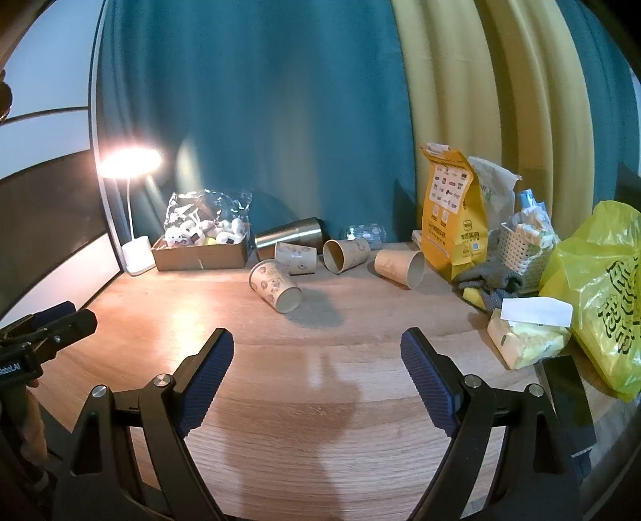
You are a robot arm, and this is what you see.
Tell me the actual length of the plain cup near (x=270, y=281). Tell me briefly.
Best guess, 4.0 inches.
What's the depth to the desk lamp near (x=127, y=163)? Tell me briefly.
16.4 inches from the camera.
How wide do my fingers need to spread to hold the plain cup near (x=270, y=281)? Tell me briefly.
Somewhere near 2.3 inches.
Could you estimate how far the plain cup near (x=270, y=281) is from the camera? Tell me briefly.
15.6 inches or so.
